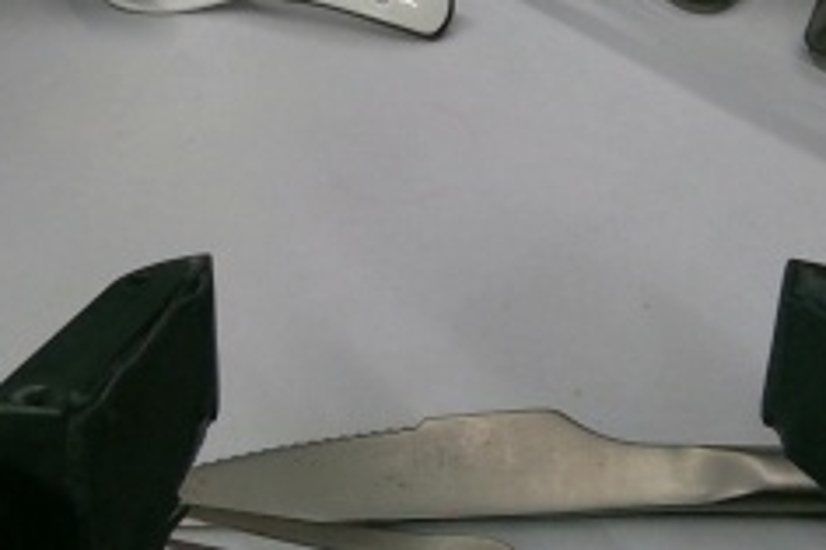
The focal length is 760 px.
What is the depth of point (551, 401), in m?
0.147
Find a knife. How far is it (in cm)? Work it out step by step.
Location: (495, 464)
Opposite edges: (505, 411), (507, 516)
Size in pixels = sqrt((507 - 505)**2 + (516 - 411)**2) = 105 px
Real size ~ 1.9 cm
Depth = focal length * real size / size in pixels = 760 * 1.9 / 105 = 13.8 cm
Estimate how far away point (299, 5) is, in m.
0.252
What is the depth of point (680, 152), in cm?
18.8
